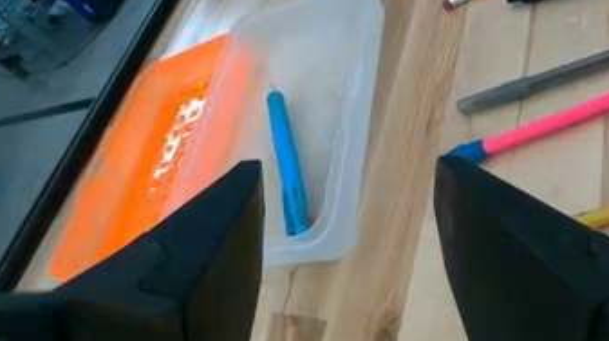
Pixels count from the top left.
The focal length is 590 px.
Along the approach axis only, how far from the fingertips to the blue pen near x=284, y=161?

24.7 cm or so.

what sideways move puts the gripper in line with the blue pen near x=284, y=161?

Just about 2.3 cm to the left.

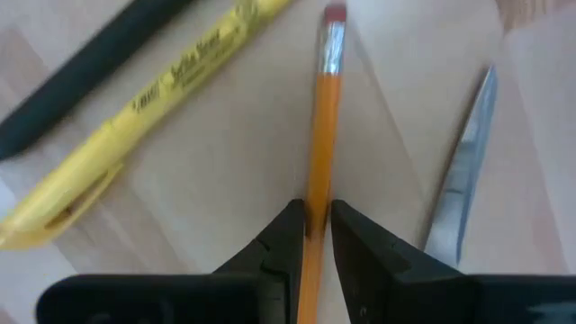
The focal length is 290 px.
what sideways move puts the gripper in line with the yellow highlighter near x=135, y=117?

Just about 5.4 cm to the left.

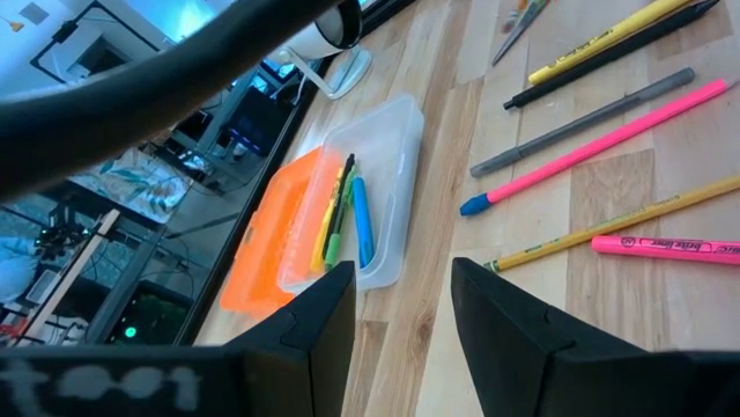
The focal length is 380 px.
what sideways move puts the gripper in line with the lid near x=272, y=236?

Just about 14.8 cm to the left.

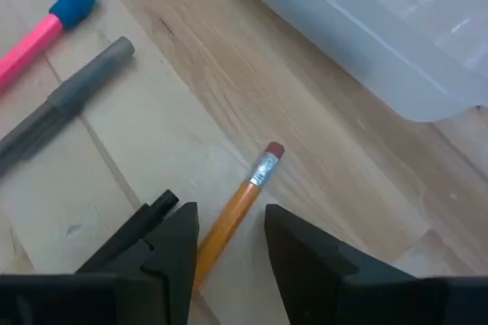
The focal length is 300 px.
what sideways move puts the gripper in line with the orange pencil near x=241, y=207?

Just about 0.3 cm to the right.

